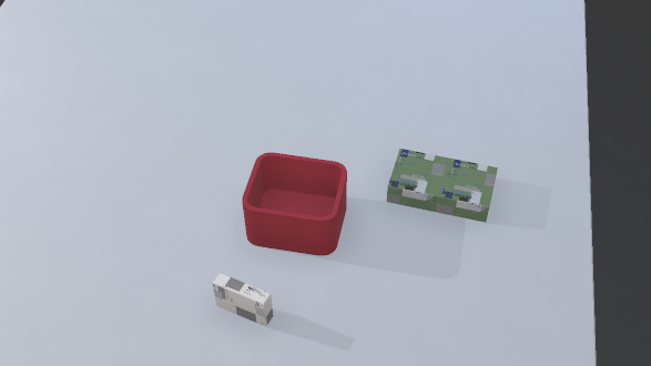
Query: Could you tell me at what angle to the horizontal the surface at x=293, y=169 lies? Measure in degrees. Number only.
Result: 90
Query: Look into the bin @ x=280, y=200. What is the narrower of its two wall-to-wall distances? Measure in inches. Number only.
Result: 3.4
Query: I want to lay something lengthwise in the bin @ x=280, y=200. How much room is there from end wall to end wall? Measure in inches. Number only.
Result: 4.1
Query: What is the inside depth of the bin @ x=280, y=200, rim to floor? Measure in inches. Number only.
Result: 2.4
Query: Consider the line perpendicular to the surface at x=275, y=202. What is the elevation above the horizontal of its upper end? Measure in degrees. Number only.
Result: 90
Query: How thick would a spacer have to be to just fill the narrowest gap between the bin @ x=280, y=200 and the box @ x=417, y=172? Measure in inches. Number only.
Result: 2.1
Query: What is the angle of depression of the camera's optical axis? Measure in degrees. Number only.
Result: 47
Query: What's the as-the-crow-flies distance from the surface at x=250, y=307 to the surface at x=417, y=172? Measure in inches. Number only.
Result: 11.5
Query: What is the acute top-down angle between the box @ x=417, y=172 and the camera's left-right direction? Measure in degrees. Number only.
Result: 16
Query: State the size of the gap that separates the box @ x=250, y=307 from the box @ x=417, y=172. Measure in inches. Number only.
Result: 8.9
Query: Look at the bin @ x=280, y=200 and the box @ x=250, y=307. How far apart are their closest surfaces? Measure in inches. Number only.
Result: 3.3
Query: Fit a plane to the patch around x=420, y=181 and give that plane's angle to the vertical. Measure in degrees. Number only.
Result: 90
